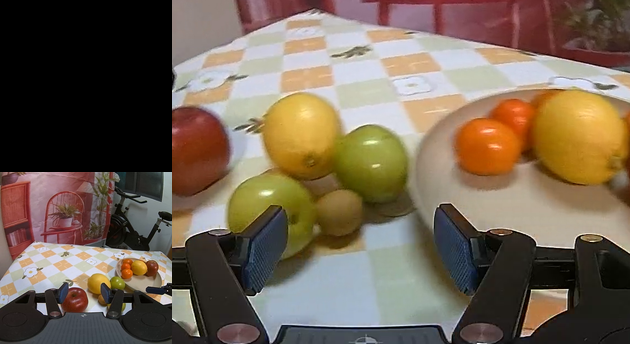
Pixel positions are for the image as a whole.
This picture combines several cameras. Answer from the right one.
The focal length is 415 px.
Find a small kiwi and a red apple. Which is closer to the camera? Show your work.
Small kiwi: at (339, 213), depth ≈ 22.0 cm
Red apple: at (182, 148), depth ≈ 24.8 cm
Depths: 22.0 < 24.8
Answer: small kiwi
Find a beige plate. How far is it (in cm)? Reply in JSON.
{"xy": [540, 205], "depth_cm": 22.2}
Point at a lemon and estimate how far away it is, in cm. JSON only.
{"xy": [300, 135], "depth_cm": 25.1}
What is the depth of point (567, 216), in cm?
21.1
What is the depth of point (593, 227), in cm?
19.9
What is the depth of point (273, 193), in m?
0.204
